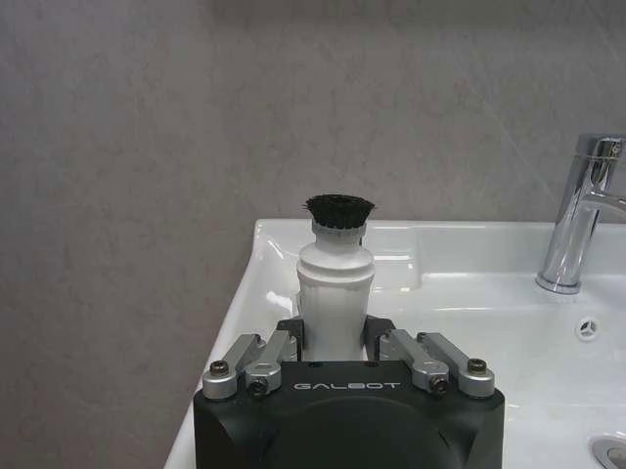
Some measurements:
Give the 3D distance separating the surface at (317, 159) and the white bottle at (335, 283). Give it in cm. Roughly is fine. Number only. 34
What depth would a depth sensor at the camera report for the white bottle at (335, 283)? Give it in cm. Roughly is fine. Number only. 19
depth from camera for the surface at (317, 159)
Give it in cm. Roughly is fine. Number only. 51
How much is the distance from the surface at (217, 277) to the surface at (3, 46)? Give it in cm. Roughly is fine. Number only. 38
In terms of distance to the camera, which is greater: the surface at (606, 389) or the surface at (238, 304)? surface at (606, 389)
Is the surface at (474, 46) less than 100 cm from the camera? Yes.
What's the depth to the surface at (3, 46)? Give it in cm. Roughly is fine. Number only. 46
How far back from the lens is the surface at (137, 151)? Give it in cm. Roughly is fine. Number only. 50
